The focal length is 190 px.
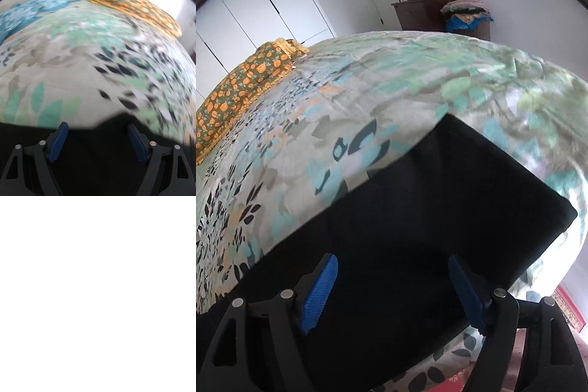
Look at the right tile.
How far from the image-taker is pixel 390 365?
0.294 feet

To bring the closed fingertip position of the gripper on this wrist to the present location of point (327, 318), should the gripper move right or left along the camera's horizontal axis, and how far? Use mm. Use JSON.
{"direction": "left", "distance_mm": 52}

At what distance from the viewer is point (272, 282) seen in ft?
0.497

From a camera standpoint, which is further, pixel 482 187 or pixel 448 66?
pixel 448 66

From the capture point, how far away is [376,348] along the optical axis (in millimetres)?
98

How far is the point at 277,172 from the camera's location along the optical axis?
0.844ft

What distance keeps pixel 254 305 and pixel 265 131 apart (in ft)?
1.499

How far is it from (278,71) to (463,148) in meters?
1.007

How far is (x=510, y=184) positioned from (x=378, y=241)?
0.362 feet

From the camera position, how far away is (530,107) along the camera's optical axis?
0.511 ft

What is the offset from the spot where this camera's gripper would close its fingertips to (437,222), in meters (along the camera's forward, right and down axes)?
(0.004, 0.032, -0.025)

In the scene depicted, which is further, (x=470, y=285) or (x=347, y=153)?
(x=347, y=153)

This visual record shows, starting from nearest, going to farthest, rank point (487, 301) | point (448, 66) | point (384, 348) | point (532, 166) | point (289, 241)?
1. point (487, 301)
2. point (384, 348)
3. point (532, 166)
4. point (289, 241)
5. point (448, 66)

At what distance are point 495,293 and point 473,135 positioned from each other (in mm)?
135

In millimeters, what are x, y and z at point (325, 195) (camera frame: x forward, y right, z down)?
(190, -70, -1)

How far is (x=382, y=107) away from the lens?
0.776ft

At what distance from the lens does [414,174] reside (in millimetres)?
157

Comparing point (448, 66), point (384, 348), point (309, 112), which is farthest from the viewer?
point (309, 112)

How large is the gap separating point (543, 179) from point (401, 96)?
20.5 centimetres

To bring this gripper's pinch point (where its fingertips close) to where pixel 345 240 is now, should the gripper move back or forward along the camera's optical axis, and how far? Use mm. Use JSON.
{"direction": "forward", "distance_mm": 22}

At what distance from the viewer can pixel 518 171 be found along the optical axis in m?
0.121

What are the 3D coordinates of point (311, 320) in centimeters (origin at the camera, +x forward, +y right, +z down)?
(6.3, -3.6, 5.5)

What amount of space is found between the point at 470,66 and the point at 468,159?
0.214 meters

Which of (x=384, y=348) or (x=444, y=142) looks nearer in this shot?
(x=384, y=348)

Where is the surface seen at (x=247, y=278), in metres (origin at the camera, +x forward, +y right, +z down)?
(0.165, -0.183, 0.101)

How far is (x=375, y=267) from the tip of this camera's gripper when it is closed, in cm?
1.6

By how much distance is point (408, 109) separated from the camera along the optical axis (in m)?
0.215
